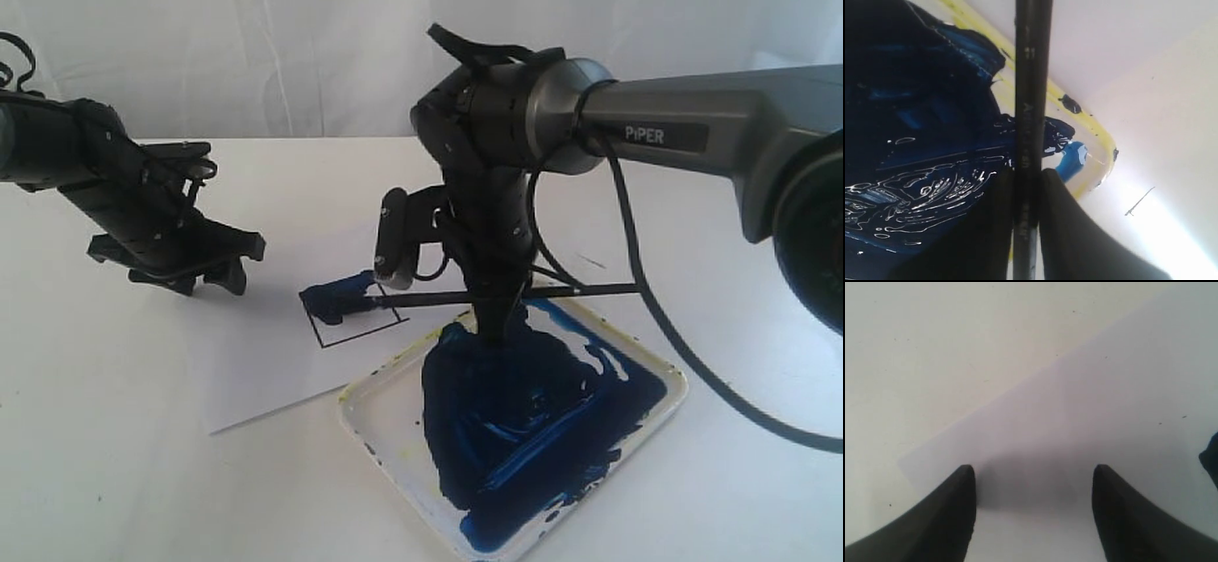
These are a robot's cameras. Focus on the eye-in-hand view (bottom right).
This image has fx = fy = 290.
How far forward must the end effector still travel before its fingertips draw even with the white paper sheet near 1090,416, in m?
Approx. 0.027m
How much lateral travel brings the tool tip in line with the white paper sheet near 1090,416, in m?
0.027m to the right
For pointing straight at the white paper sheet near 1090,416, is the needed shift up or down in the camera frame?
Up
